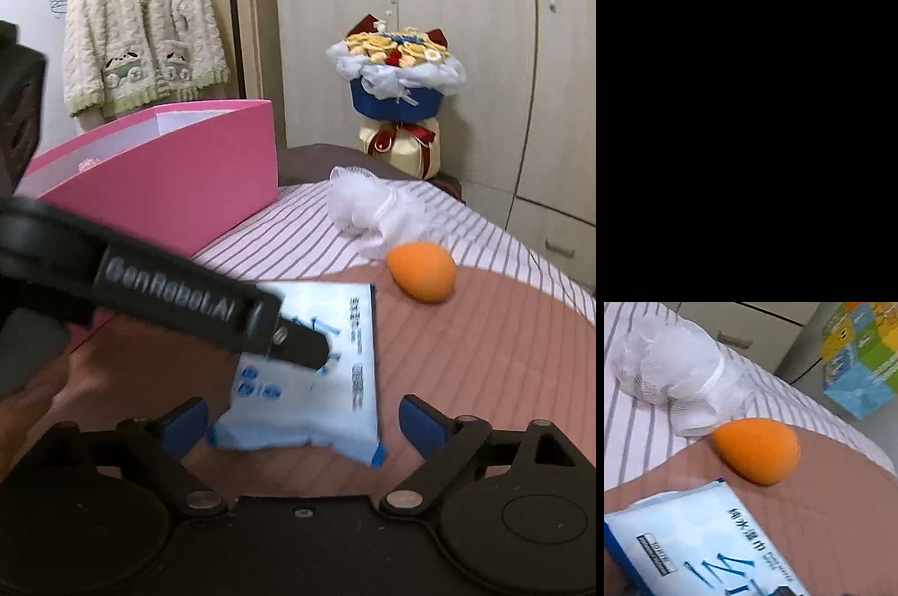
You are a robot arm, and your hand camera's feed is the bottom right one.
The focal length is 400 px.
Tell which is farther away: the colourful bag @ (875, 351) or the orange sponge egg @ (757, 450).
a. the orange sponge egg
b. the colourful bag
b
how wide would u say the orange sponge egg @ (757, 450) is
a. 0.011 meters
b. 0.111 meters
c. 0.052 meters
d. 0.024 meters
c
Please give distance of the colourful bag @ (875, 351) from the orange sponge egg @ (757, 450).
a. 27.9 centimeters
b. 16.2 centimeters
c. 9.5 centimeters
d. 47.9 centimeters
d
